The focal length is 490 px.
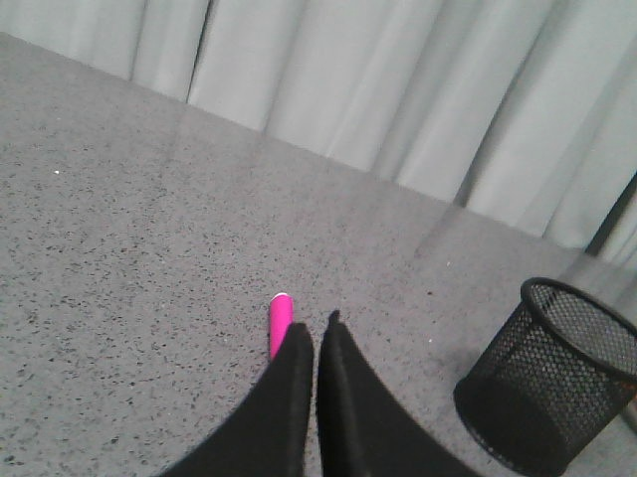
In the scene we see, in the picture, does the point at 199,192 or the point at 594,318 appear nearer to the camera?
the point at 594,318

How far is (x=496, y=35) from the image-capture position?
23.58 inches

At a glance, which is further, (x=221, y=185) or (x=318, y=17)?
(x=318, y=17)

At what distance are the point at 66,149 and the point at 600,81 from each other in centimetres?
61.7

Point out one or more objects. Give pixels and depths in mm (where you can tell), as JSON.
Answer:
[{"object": "pen", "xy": [281, 324]}, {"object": "bin", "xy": [552, 382], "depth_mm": 284}]

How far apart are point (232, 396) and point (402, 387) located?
0.398 feet

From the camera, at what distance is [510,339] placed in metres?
0.307

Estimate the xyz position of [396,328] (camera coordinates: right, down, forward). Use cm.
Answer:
(6.1, 8.7, 38.7)

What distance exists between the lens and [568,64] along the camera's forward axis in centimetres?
63.1

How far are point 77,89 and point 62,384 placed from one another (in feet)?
1.285

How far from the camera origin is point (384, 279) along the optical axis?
44.7 centimetres

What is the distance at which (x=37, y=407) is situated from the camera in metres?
0.223

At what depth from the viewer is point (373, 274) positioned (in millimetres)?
448

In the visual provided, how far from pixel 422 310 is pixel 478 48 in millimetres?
358

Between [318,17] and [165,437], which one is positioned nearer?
[165,437]

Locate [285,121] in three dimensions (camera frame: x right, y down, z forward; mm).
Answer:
(-47, -135, 681)

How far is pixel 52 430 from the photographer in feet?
0.715

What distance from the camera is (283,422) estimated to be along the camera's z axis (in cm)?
7.3
